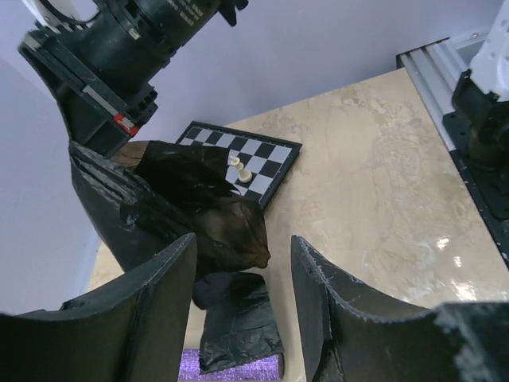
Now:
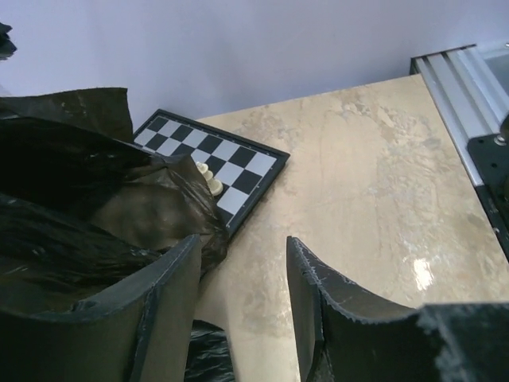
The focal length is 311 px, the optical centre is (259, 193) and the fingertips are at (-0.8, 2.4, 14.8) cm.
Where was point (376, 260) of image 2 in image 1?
[375, 215]
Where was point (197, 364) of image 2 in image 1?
[245, 303]
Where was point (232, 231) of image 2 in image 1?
[262, 207]
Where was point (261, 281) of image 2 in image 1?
[288, 241]
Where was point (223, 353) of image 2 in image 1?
[262, 294]
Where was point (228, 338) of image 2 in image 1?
[266, 282]
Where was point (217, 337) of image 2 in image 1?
[258, 282]
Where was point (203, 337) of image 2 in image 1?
[247, 282]
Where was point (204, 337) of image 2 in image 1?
[248, 283]
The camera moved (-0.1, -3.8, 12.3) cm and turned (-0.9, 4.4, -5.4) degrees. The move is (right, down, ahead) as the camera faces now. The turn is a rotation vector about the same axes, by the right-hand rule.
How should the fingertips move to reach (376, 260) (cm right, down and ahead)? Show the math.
Same point in image 1: (375, 215)
Lens distortion: small
Without the rotation = (375, 215) rotated by (0.9, -4.4, 5.4) degrees = (346, 219)
Disparity in y = 219 − 260 = -41 px
Pixels from centre = 219 − 193 = 26 px
Depth = (focal length × move down − pixels from centre × move ahead) ÷ disparity = (311 × (-3.8) − 26 × 12.3) ÷ (-41) = (-1181.8 − 319.8) ÷ (-41) = -1501.6 ÷ (-41) = 36.6 cm
Right of the camera = (x − centre x) × depth ÷ focal length = (376 − 259) × 36.6 ÷ 311 = 13.8 cm
Down from the camera = (y − centre y) × depth ÷ focal length = (260 − 193) × 36.6 ÷ 311 = 7.9 cm
Offset = (right, down, depth) − fingertips = (13.8, 7.9, 36.6) − (-0.8, 2.4, 14.8) = (14.6, 5.5, 21.8) cm
Between the fingers? no
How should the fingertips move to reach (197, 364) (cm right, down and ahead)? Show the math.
Same point in image 1: (245, 303)
Lens distortion: small
Without the rotation = (245, 303) rotated by (0.9, -4.4, 5.4) degrees = (211, 295)
Disparity in y = 295 − 364 = -69 px
Pixels from centre = 295 − 193 = 102 px
Depth = (focal length × move down − pixels from centre × move ahead) ÷ disparity = (311 × (-3.8) − 102 × 12.3) ÷ (-69) = (-1181.8 − 1254.6) ÷ (-69) = -2436.4 ÷ (-69) = 35.3 cm
Right of the camera ≈ -7.1 cm
Down from the camera ≈ 19.7 cm
Offset = (right, down, depth) − fingertips = (-7.1, 19.7, 35.3) − (-0.8, 2.4, 14.8) = (-6.3, 17.3, 20.5) cm
Between the fingers? no
